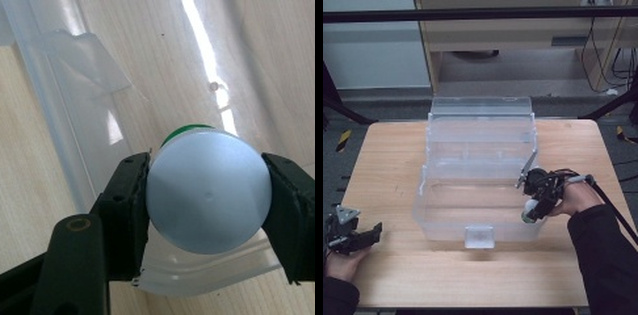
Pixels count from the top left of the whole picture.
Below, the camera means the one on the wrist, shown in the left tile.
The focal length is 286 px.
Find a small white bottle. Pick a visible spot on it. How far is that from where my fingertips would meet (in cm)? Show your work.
Where the fingertips would meet: at (203, 173), depth ≈ 11.2 cm
Small white bottle: at (205, 191), depth ≈ 8.7 cm
Forward = object depth - fingertip depth = 8.7 - 11.2 = -2.5 cm
Right of the fingertips ≈ -0.1 cm
Down from the fingertips ≈ 0.4 cm
Straight-line distance = √(forward² + right² + down²) = √((-2.5)² + (-0.1)² + 0.4²) = 2.5 cm
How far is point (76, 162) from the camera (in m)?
0.196
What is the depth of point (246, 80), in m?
0.193
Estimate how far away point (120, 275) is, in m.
0.077
